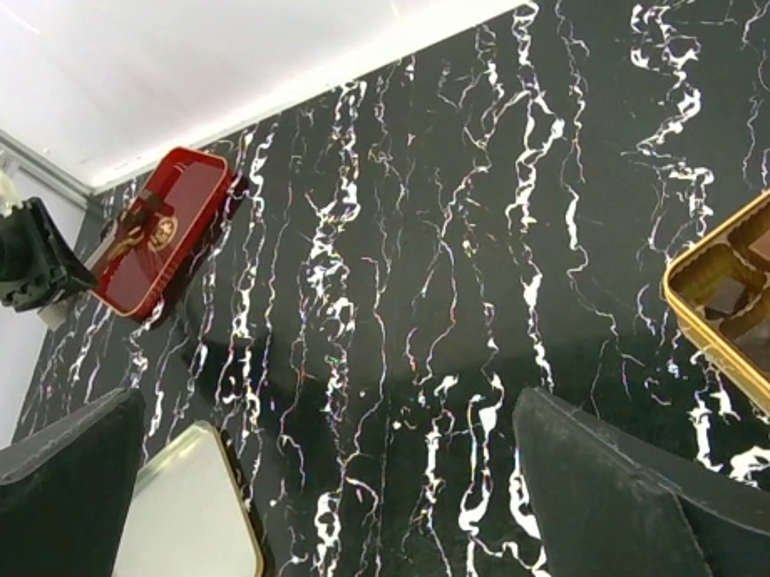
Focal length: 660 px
Would the gripper have to move left or right to meet the gold compartmented box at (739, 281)? Answer: right
How far in the gripper's pointing direction does the gold compartmented box lie beyond the fingertips? Use inches. Answer: about 7.9 inches
Estimate how far the chocolate at (765, 343) sits to the left or right of the gripper tips. Use inches. Answer: right 10.2 inches
